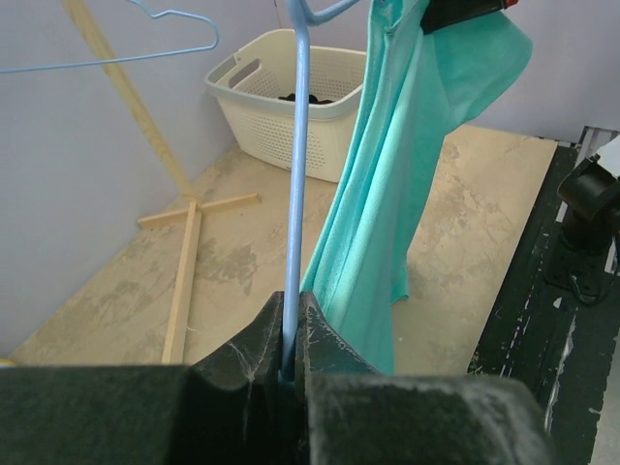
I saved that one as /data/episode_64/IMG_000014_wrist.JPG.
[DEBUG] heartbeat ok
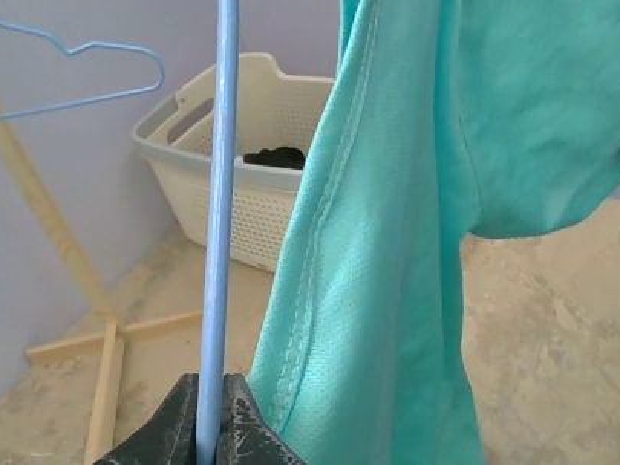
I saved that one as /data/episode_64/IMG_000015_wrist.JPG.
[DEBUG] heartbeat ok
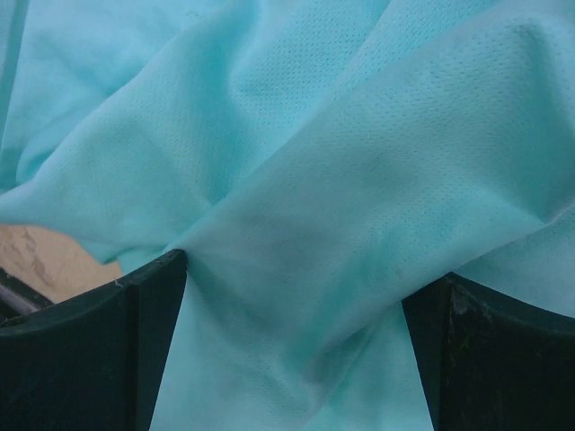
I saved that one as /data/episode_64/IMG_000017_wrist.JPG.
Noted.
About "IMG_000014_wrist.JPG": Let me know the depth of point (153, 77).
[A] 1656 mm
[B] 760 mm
[B]
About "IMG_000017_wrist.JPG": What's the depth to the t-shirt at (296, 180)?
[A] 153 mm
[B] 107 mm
[B]
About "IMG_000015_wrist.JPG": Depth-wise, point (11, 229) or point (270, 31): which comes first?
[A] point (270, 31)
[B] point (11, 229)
[B]
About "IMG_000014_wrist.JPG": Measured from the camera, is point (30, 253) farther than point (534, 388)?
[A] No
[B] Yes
[B]
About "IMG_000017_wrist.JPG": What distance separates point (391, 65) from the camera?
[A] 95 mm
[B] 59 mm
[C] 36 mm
[A]
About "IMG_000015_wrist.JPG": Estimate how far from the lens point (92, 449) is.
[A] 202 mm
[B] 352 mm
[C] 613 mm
[C]
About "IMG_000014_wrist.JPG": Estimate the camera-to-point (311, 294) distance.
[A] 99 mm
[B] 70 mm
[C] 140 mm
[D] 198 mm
[C]
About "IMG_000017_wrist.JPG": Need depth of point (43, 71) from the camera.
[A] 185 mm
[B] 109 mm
[A]
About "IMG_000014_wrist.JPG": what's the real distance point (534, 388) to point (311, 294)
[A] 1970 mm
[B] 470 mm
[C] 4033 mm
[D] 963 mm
[B]
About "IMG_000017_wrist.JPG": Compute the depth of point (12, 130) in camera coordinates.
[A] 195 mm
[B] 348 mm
[A]
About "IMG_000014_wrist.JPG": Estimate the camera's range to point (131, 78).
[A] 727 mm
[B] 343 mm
[A]
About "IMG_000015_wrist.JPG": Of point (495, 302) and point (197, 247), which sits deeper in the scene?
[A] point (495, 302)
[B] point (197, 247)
[B]
